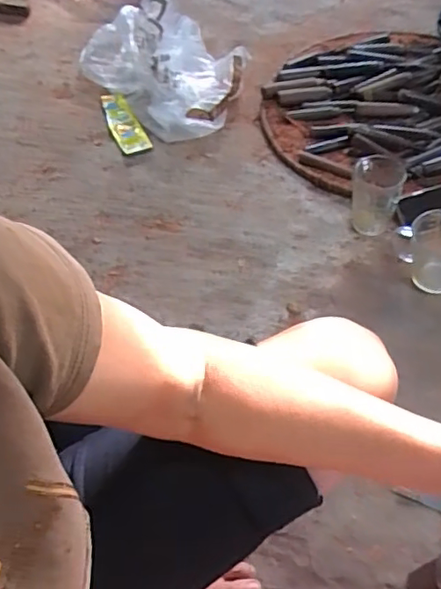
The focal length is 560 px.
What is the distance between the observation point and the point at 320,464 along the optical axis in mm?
378

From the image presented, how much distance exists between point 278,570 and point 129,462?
0.305 m

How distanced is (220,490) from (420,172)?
0.730m

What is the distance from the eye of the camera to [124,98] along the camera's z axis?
1060 mm

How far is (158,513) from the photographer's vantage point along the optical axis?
455 millimetres

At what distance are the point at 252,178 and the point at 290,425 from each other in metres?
0.696

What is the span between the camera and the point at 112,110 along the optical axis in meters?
1.052

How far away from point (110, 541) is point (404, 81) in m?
0.962

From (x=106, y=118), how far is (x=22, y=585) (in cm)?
92.2

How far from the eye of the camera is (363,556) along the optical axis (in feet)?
2.122

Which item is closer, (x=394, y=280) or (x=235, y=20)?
(x=394, y=280)

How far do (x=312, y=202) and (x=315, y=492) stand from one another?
630 millimetres

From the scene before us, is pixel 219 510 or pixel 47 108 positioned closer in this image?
pixel 219 510

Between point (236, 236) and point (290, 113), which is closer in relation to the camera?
point (236, 236)

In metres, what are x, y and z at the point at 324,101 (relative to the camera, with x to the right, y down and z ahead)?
(0.202, -0.373, 1.064)

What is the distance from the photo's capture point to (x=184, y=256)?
90.1 centimetres

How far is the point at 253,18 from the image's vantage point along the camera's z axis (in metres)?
1.226

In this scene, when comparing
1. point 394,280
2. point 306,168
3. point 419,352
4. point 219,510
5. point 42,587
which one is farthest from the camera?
point 306,168

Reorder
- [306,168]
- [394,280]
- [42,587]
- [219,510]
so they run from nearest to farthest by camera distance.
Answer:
[42,587] < [219,510] < [394,280] < [306,168]

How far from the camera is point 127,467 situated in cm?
45.1

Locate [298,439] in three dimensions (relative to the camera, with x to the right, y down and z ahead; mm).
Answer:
(52, 97, 370)

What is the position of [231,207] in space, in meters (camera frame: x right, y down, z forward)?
(0.020, -0.150, 0.955)

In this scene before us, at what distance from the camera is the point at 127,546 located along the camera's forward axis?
0.463 metres
